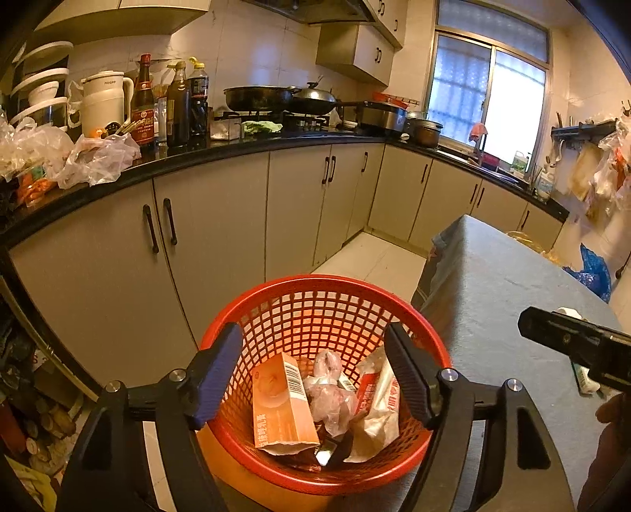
Guess how far point [459, 203] is from the lens. 140.0 cm
Which of the two, point [186, 446] or point [368, 120], is further from the camera? point [368, 120]
How far is point [459, 203] to point [368, 120]? 85.7 cm
Is point [398, 405] at a shallower depth than point [447, 134]? (Y/N) Y
What's the distance from my viewpoint to point [238, 193]? 67.8 cm
Based on this photo, what's the distance between point [238, 193] and point [398, 405]? 66.7 cm
In this picture, how far from the camera is point [490, 320]? 23.3 cm
If you stretched a string from point [490, 320] straight to point [186, 446], how long would it be? 31.4 cm
